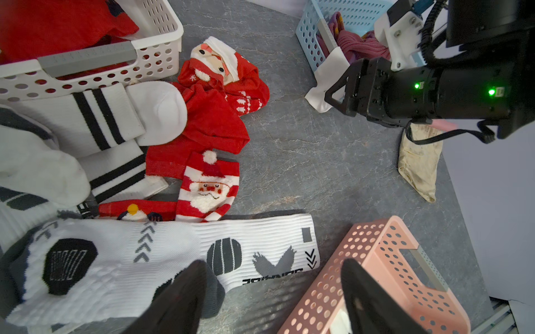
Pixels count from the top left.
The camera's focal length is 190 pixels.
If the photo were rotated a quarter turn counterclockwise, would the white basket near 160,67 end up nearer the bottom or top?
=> bottom
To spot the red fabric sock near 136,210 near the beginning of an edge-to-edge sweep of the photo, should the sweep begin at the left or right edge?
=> left
